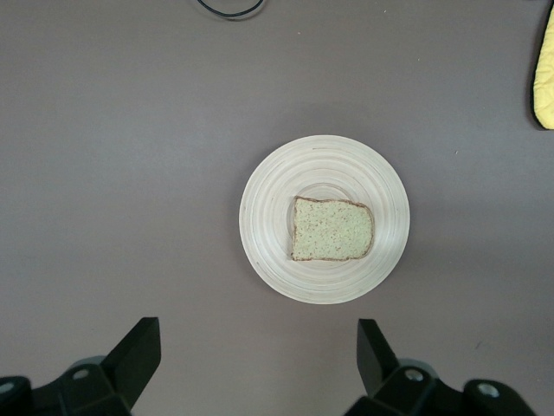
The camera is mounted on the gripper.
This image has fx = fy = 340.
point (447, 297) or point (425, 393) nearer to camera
Point (425, 393).
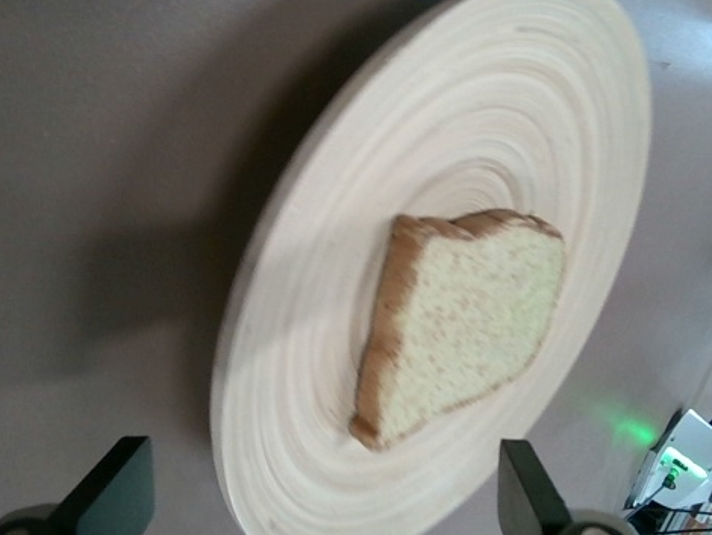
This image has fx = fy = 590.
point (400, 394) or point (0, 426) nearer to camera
Point (0, 426).
